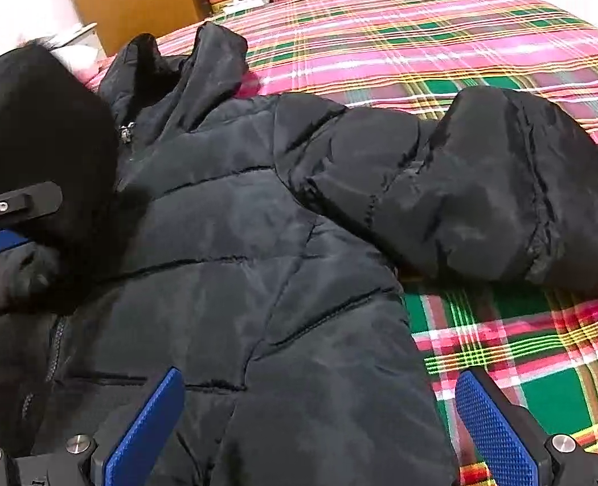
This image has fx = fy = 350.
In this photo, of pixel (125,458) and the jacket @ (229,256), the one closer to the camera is pixel (125,458).
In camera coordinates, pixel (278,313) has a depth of 168 millimeters.
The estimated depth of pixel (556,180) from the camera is 156 millimeters.
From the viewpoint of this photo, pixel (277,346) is 155 millimeters away.
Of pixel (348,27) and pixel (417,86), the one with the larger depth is pixel (348,27).
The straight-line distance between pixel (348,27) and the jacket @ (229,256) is 570 millimeters.
